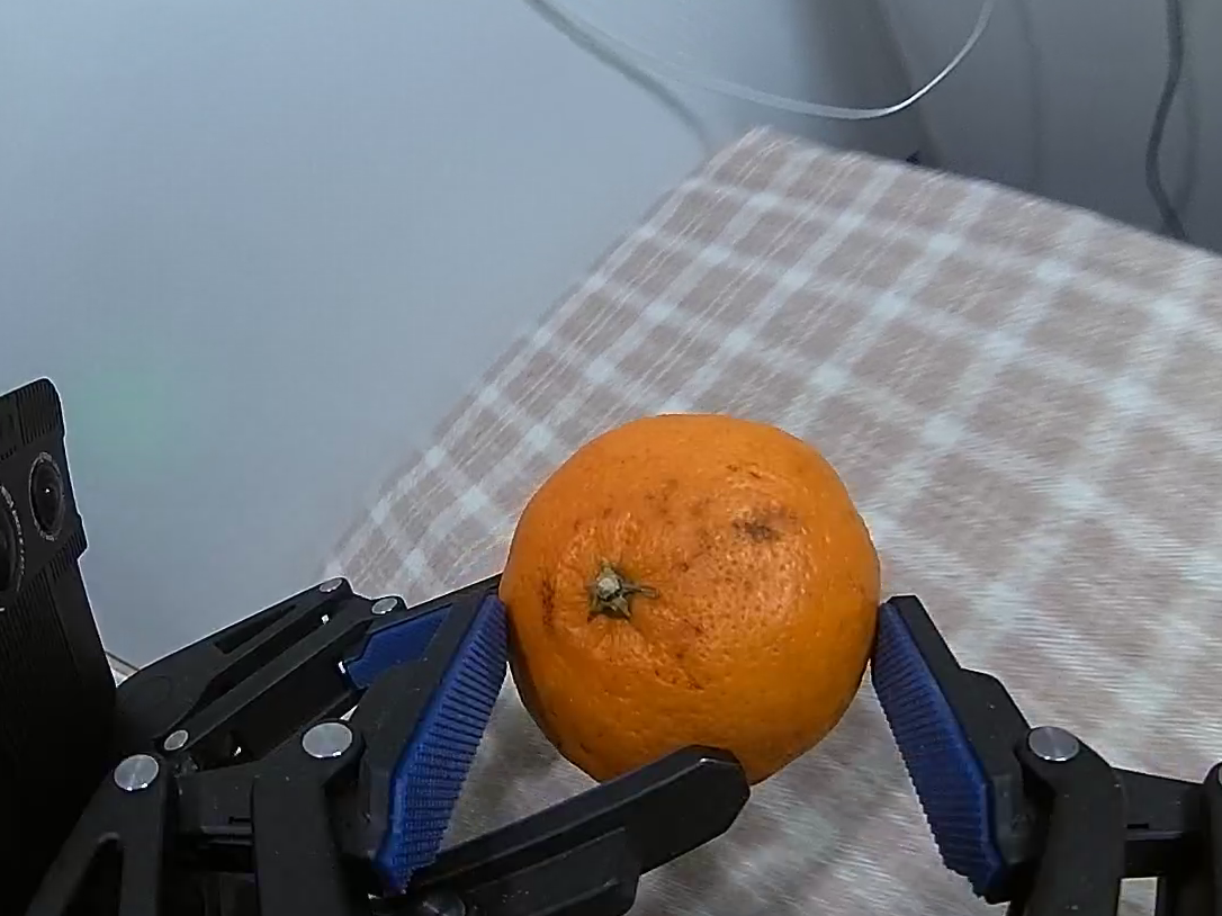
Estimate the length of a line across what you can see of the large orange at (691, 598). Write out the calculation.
True size ≈ 6.6 cm
Opposite edges: (499, 594), (879, 602)
Apparent size = √((879 − 499)² + (602 − 594)²) = 380 px
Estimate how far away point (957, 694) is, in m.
0.085
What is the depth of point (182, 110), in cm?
20.7
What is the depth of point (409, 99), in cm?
26.9
